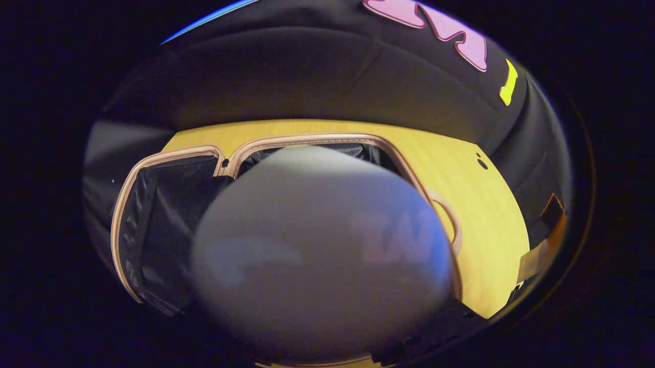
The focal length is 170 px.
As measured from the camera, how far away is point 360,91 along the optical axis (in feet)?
0.90

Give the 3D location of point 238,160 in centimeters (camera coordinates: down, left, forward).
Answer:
(-4.1, 12.6, 19.9)

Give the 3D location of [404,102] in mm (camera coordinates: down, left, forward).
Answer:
(-217, -165, 301)

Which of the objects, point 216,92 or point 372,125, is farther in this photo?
point 372,125

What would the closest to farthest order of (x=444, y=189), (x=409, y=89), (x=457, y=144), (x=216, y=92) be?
(x=216, y=92)
(x=409, y=89)
(x=444, y=189)
(x=457, y=144)

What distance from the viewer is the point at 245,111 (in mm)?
291

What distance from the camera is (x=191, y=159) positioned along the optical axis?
196 mm

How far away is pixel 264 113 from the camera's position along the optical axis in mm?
314

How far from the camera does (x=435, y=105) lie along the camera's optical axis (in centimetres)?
30.1

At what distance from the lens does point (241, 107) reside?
0.909 feet

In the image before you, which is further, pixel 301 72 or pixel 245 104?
pixel 245 104

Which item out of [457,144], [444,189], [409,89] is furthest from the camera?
[457,144]

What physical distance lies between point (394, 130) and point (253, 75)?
0.37 m

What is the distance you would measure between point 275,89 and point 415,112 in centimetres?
32.5

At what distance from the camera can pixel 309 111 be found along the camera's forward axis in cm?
32.7

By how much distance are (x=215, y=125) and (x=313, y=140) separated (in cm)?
29.8

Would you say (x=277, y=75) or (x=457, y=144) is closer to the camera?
(x=277, y=75)

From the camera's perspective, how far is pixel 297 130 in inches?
13.60

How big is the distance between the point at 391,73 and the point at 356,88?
81 millimetres

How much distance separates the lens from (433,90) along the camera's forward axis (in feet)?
0.84

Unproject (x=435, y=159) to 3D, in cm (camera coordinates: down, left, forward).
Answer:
(-8.4, -27.9, 37.5)

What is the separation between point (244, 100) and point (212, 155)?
0.15m

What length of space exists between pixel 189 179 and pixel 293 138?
0.18 m
